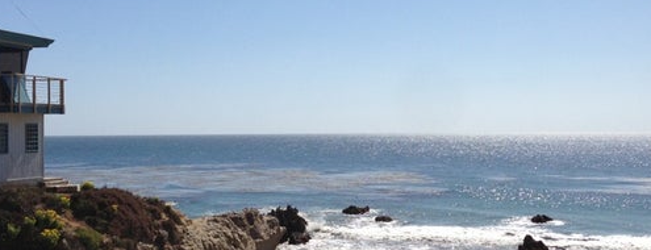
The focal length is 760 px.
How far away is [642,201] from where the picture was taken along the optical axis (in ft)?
196

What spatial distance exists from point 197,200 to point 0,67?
3827 cm

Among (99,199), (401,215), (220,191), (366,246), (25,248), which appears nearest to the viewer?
(25,248)

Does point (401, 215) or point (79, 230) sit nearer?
point (79, 230)

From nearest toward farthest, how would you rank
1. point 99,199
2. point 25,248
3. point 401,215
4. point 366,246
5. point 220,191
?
point 25,248
point 99,199
point 366,246
point 401,215
point 220,191

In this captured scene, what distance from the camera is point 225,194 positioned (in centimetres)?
6589

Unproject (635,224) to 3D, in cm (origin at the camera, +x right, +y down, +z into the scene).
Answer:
(1954, 626, 4678)

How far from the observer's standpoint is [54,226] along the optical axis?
57.0ft

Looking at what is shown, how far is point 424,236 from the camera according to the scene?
42004mm

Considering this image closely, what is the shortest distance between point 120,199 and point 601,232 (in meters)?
32.3

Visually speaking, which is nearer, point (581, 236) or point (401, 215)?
point (581, 236)

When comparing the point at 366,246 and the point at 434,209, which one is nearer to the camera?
the point at 366,246

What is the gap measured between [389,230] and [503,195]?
26218 mm

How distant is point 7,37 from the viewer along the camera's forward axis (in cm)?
2182

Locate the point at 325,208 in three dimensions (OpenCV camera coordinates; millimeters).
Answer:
(19, 6255, 56854)

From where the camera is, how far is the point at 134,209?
20.0m

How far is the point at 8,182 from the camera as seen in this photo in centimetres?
2204

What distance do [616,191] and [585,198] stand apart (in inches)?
278

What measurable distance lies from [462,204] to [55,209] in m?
43.7

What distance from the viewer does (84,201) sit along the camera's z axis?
63.8 feet

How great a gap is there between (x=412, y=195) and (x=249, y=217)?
1635 inches

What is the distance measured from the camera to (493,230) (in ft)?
147

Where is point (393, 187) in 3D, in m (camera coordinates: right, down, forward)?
(6.81, 6.20, 75.01)
